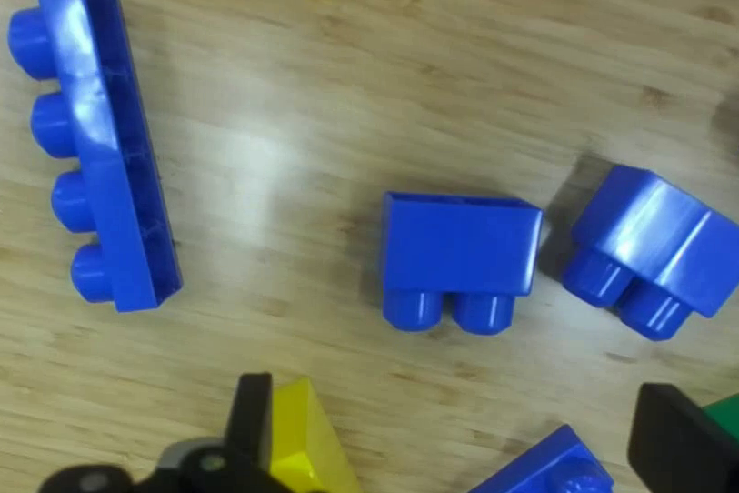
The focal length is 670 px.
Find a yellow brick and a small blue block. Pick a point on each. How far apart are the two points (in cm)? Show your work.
Yellow brick: pixel (311, 467), depth ~ 26.6 cm
Small blue block: pixel (460, 242), depth ~ 27.6 cm
Gap across the image ~ 10.9 cm
Depth gap = 27.6 - 26.6 = 1.0 cm
Distance = sqrt(gap across the image**2 + depth gap**2) = sqrt(10.9**2 + 1.0**2) = 10.9 cm
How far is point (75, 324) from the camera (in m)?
0.322
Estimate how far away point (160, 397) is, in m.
0.335
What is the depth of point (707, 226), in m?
0.276
